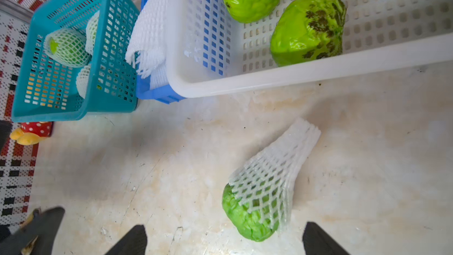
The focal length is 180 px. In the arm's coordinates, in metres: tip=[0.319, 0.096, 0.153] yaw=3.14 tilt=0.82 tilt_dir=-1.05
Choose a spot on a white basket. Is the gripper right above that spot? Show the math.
White basket: pixel (403, 7)
Going straight down, the gripper lands at: (269, 209)
Error right in the picture ≈ 0.138 m
Error up in the picture ≈ 0.186 m
Picture right, in the arm's axes = (cos(yaw), sin(yaw)) = (cos(3.14), sin(3.14)) = (-1.000, 0.002)
Picture up, in the arm's axes = (-sin(yaw), cos(yaw)) = (-0.002, -1.000)
Move = error right × picture right + error up × picture up = 0.138 × (-1.000, 0.002) + 0.186 × (-0.002, -1.000) = (-0.138, -0.186) m
New position = tip + move = (0.319, 0.096) + (-0.138, -0.186) = (0.181, -0.090) m
Distance to move = √((-0.138)² + (-0.186)²) = 0.232 m
Lined up (within 0.02 m)? 0.232 ≥ 0.02, so no
